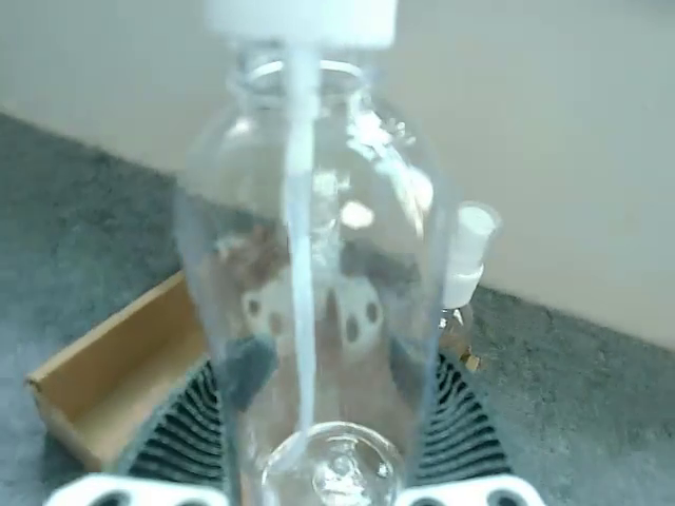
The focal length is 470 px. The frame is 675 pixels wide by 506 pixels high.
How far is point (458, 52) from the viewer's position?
27.0cm

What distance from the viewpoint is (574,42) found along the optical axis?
0.830 ft

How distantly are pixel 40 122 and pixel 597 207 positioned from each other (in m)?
0.408

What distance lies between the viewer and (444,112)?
293 mm

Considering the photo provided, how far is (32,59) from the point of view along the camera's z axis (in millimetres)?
334

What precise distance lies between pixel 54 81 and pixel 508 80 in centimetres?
31.1

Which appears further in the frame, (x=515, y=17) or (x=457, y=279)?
(x=515, y=17)

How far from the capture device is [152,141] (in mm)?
355

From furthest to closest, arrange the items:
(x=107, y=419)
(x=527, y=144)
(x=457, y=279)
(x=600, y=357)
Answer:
(x=600, y=357) → (x=527, y=144) → (x=107, y=419) → (x=457, y=279)

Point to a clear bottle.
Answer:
(315,242)

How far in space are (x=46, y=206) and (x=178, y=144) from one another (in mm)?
98

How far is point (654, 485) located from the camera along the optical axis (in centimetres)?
27.3

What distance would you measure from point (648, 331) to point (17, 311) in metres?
0.423

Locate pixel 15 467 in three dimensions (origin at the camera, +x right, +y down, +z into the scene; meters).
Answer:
(-0.151, 0.097, 0.213)

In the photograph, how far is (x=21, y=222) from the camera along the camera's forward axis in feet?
1.030

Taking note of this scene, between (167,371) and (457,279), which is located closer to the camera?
(457,279)

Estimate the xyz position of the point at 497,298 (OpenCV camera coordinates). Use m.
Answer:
(0.113, 0.035, 0.363)

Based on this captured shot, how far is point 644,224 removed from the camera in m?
0.308
